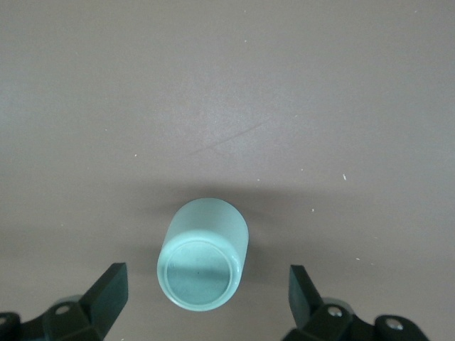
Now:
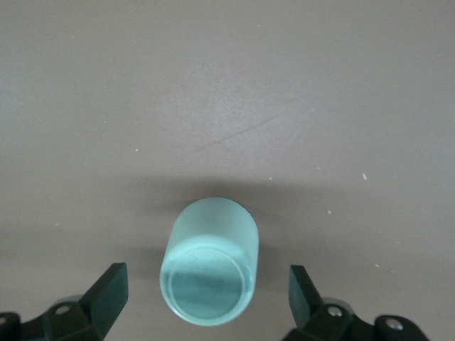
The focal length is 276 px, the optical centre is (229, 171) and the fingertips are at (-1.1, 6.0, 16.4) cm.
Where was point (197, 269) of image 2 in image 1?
[189, 260]
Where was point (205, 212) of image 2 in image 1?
[197, 210]
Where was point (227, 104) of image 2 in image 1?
[217, 112]
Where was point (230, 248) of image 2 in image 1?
[219, 241]
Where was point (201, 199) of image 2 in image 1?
[195, 200]
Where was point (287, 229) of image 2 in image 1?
[275, 227]
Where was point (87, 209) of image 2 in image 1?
[90, 210]
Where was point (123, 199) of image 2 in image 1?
[123, 201]
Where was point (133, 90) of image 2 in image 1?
[131, 101]
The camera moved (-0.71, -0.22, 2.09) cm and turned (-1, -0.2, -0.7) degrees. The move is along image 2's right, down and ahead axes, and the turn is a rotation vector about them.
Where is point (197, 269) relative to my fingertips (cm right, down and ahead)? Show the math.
In image 1: (189, 260)
Lens distortion: small
Corrected for the turn = (189, 260) rotated by (1, 0.2, 0.7) degrees = (189, 254)
Disparity in y = 254 - 269 = -15 px
Pixels from centre = 254 - 171 = 83 px
Depth = (focal length * move down - pixels from centre * move ahead) / disparity = (276 * (-0.22) - 83 * 2.09) / (-15) = (-60.72 - 173.47) / (-15) = -234.19 / (-15) = 15.6 cm
Right of the camera = (x - centre x) * depth / focal length = (197 - 229) * 15.6 / 276 = -1.8 cm
Down from the camera = (y - centre y) * depth / focal length = (269 - 171) * 15.6 / 276 = 5.5 cm
Offset = (right, down, depth) - fingertips = (-1.8, 5.5, 15.6) - (-1.1, 6.0, 16.4) = (-0.7, -0.5, -0.8) cm
Between the fingers? yes
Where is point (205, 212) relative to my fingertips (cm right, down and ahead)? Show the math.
In image 1: (197, 210)
Lens distortion: small
Corrected for the turn = (197, 210) rotated by (1, 0.2, 0.7) degrees = (198, 205)
Disparity in x = 198 - 205 = -7 px, too small to triangulate
Estimated depth ~ 20.6 cm
Right of the camera = (x - centre x) * depth / focal length = (205 - 229) * 20.6 / 276 = -1.8 cm
Down from the camera = (y - centre y) * depth / focal length = (212 - 171) * 20.6 / 276 = 3.1 cm
Offset = (right, down, depth) - fingertips = (-1.8, 3.1, 20.6) - (-1.1, 6.0, 16.4) = (-0.7, -2.9, 4.2) cm
Between the fingers? no
